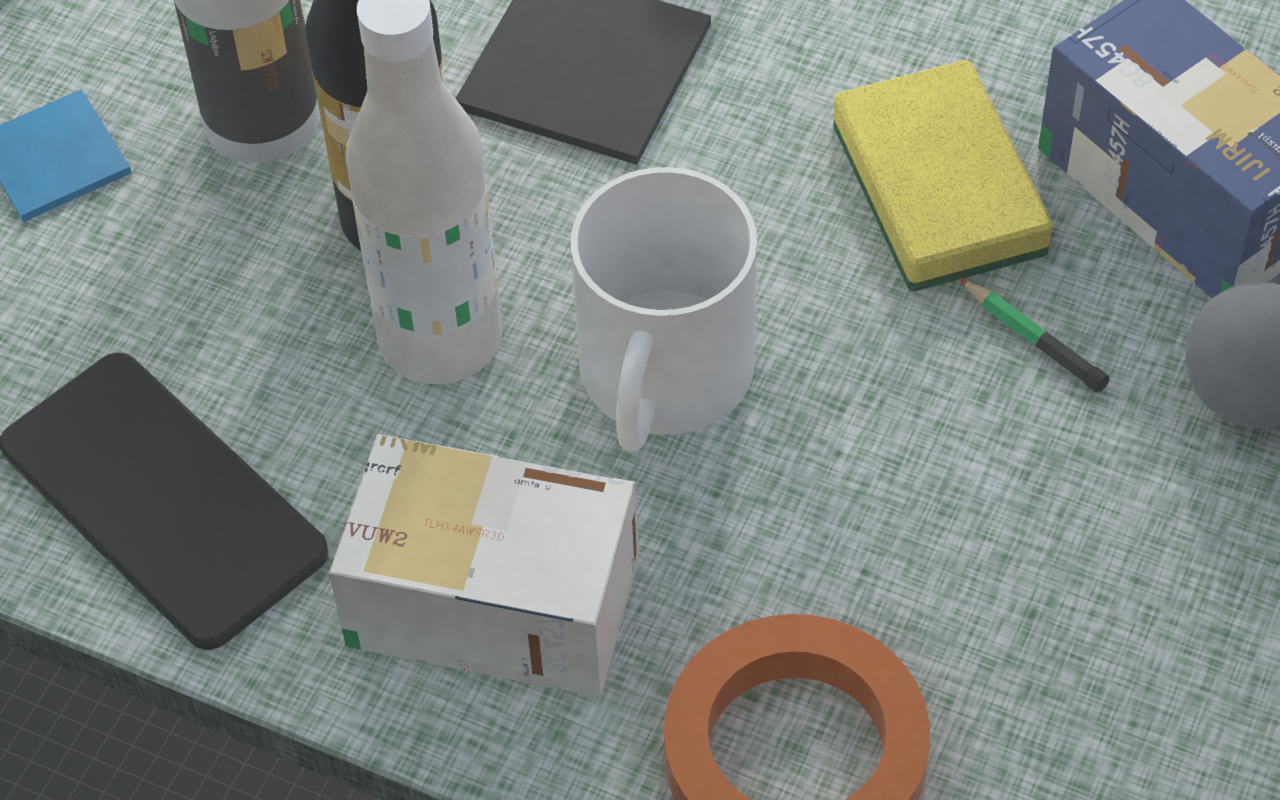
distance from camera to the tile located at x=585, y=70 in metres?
1.43

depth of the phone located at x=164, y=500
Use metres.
1.29

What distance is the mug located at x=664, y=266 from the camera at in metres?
1.34

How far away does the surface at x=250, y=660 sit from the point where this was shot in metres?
1.25

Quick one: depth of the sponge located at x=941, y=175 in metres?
1.36

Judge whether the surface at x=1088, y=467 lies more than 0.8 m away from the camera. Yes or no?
Yes

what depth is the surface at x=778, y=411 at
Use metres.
1.32

